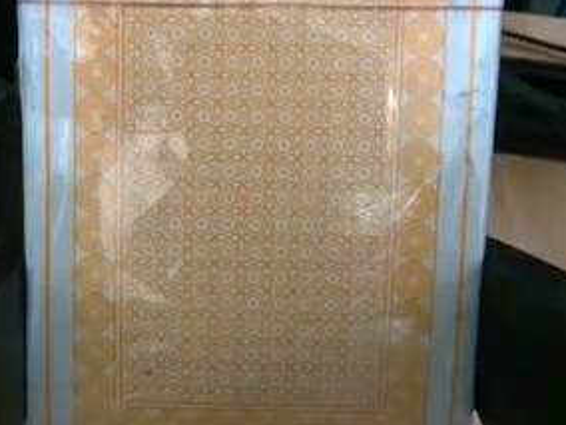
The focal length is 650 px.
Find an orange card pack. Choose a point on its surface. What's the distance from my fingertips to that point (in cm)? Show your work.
Where the fingertips would meet: pixel (256, 265), depth ≈ 10.9 cm
Orange card pack: pixel (254, 182), depth ≈ 8.7 cm
Ahead = object depth - fingertip depth = 8.7 - 10.9 = -2.2 cm
Right of the fingertips ≈ -0.2 cm
Down from the fingertips ≈ -1.5 cm
Total distance = √(ahead² + right² + down²) = √((-2.2)² + (-0.2)² + (-1.5)²) = 2.7 cm
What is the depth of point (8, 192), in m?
0.151
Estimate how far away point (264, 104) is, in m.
0.086
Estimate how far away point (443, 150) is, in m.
0.086
